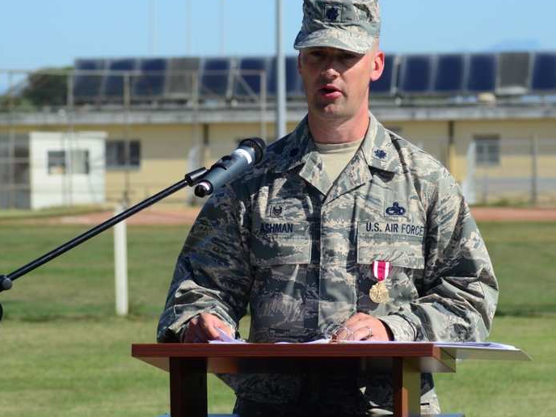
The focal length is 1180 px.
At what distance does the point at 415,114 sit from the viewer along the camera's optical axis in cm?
4605

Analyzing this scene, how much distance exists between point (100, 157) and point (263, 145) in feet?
136

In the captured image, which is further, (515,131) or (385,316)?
(515,131)

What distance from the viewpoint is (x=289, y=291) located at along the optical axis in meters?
3.70

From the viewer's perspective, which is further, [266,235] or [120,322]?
[120,322]

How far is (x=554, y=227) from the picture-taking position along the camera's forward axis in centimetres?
2925

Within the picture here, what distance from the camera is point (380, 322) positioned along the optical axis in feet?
11.0

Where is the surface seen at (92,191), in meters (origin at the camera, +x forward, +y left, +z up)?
(44.05, 6.92, 0.62)

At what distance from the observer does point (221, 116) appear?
154 feet

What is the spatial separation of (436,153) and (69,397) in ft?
119

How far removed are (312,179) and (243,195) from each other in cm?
23

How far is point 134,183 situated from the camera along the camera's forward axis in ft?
156

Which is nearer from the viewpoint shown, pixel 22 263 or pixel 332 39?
pixel 332 39

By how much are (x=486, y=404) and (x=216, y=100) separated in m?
40.5

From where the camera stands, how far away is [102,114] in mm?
48528

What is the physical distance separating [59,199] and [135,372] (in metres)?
33.0

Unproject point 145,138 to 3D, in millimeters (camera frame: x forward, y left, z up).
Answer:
(47841, 5395, 2840)

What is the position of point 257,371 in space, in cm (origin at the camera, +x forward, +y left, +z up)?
(325, 6, -45)

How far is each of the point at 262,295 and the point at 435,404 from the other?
0.64 meters

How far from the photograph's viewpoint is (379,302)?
3.65m

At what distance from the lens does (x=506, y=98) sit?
49007 millimetres

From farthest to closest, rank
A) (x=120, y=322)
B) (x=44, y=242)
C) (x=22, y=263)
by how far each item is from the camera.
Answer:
(x=44, y=242)
(x=22, y=263)
(x=120, y=322)

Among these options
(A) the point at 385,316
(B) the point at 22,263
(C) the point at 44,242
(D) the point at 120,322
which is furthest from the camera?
(C) the point at 44,242
